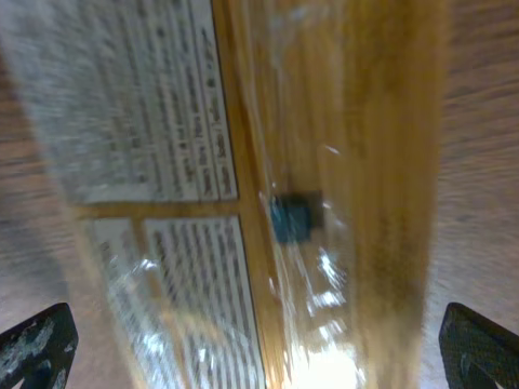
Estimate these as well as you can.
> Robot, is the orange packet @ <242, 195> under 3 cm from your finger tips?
No
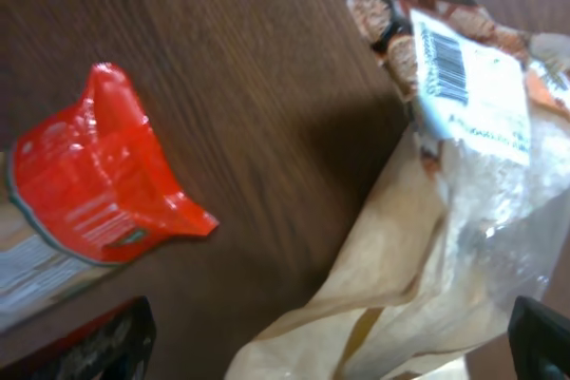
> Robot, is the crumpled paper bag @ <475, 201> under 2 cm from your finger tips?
No
